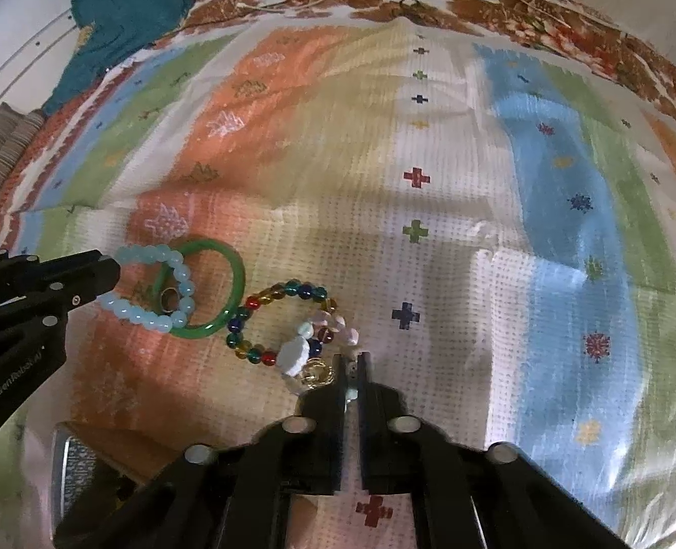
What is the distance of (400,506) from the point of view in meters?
0.129

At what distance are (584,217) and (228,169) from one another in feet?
0.987

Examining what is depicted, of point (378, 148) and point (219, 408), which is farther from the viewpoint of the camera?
point (378, 148)

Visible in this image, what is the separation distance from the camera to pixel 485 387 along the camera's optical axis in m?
0.151

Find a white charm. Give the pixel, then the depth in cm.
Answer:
[294,356], 16.9 cm

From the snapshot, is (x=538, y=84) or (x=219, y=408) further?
(x=538, y=84)

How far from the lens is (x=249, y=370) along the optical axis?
177mm

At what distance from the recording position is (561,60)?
338 mm

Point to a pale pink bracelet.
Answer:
[339,322]

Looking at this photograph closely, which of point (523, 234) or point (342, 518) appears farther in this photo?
point (523, 234)

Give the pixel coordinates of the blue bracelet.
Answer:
[154, 320]

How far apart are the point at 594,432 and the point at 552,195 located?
0.185 metres

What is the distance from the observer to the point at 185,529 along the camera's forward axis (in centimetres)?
4.0

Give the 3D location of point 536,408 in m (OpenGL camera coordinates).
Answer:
(0.118, -0.079, -0.147)

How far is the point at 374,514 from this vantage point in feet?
0.426

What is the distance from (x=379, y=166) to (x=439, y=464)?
21.2 cm

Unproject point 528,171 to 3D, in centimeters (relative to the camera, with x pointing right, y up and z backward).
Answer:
(16.0, 9.0, -22.0)

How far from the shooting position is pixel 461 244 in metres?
0.190

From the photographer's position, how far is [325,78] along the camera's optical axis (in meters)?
0.298

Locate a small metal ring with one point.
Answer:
(170, 300)

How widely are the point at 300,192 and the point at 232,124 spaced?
0.139 metres

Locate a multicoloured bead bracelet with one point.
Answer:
(255, 305)

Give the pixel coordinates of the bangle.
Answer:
[239, 275]
